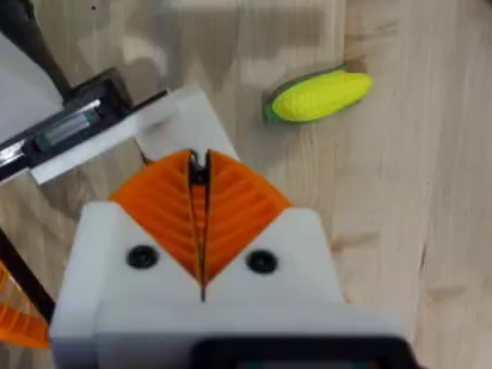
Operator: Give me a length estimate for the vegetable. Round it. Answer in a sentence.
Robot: The true length of the vegetable, not its pixel size, is 9 cm.
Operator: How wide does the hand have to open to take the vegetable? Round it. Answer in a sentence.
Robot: To fit around the vegetable, the fingers should spread 4 cm.
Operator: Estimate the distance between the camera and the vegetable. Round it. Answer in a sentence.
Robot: In camera coordinates, the vegetable has a depth of 35 cm.
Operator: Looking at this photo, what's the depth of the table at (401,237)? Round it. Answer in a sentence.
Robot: From the viewpoint of this photo, the table is 42 cm away.
